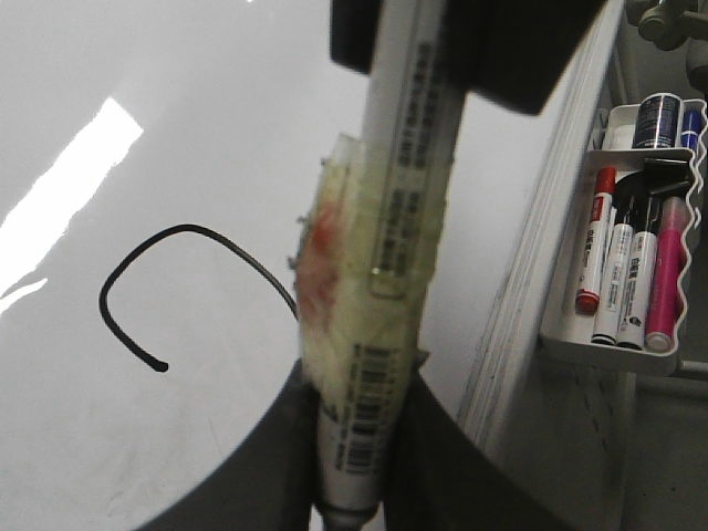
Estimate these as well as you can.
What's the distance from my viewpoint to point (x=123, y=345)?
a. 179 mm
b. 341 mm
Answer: a. 179 mm
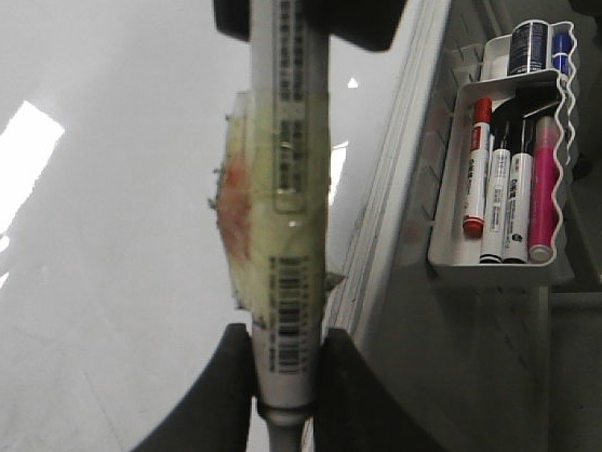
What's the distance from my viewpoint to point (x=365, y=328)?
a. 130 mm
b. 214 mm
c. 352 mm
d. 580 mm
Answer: b. 214 mm
